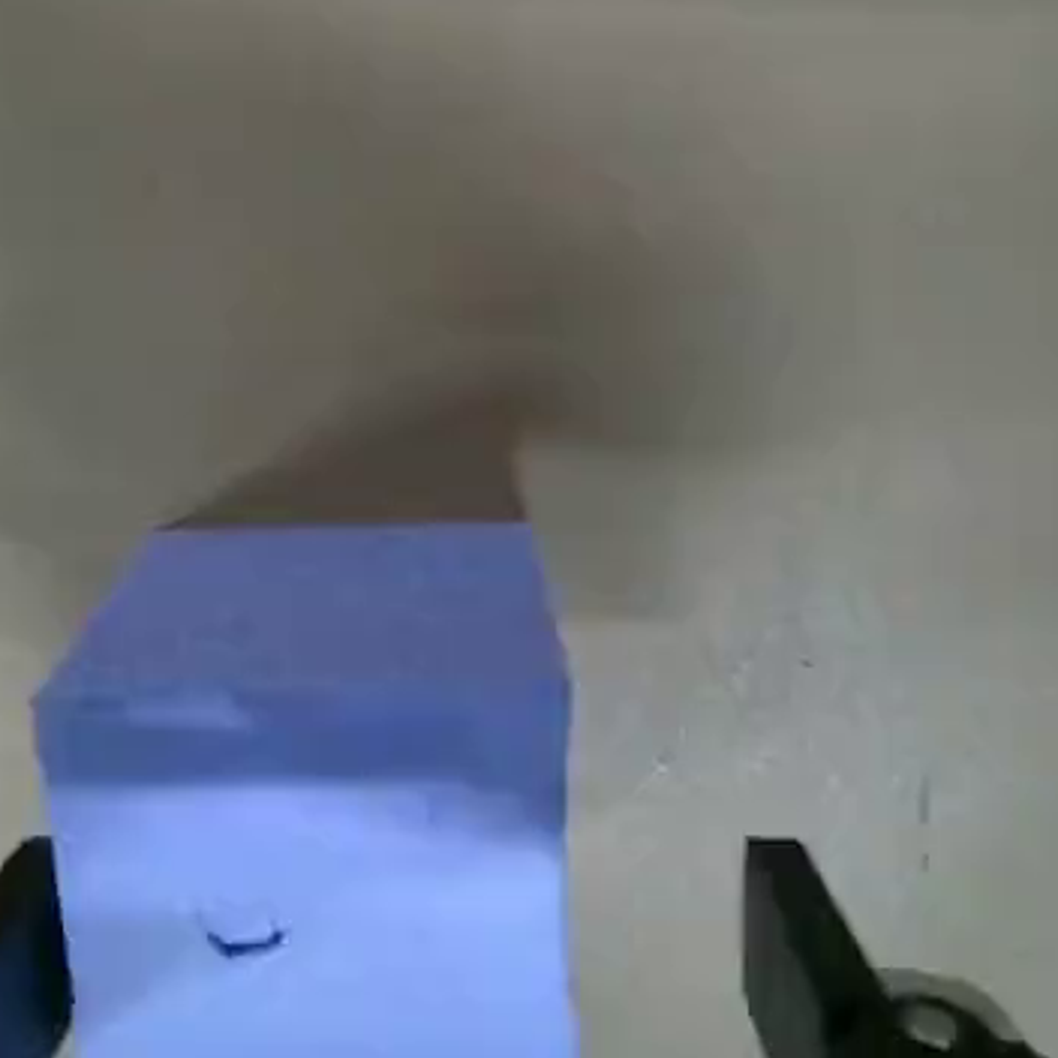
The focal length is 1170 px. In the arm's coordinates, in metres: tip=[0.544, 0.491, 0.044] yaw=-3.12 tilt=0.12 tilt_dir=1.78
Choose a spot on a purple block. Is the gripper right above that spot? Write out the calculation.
Purple block: at (320, 831)
Where the gripper would land: (424, 851)
Gap right in the image ≈ -0.010 m
Gap up in the image ≈ 0.020 m
Image right, in the arm's axes = (cos(yaw), sin(yaw)) = (cos(-3.12), sin(-3.12)) = (-1.000, -0.022)
Image up, in the arm's axes = (-sin(yaw), cos(yaw)) = (0.022, -1.000)
Move = gap right × image right + gap up × image up = -0.010 × (-1.000, -0.022) + 0.020 × (0.022, -1.000) = (0.010, -0.020) m
New position = tip + move = (0.544, 0.491) + (0.010, -0.020) = (0.554, 0.471) m
Distance to move = √(0.010² + (-0.020)²) = 0.022 m
Lined up (within 0.02 m)? 0.022 ≥ 0.02, so no
